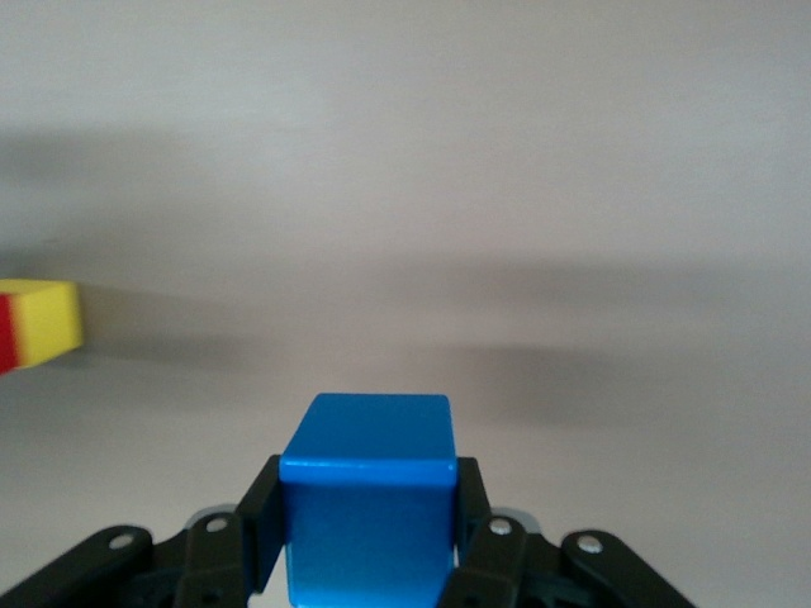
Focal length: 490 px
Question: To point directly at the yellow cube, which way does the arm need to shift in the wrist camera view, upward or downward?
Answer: up

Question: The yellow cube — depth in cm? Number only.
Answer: 33.3

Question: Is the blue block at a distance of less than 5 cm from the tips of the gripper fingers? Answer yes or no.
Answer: yes

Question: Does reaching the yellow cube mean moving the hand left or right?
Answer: left

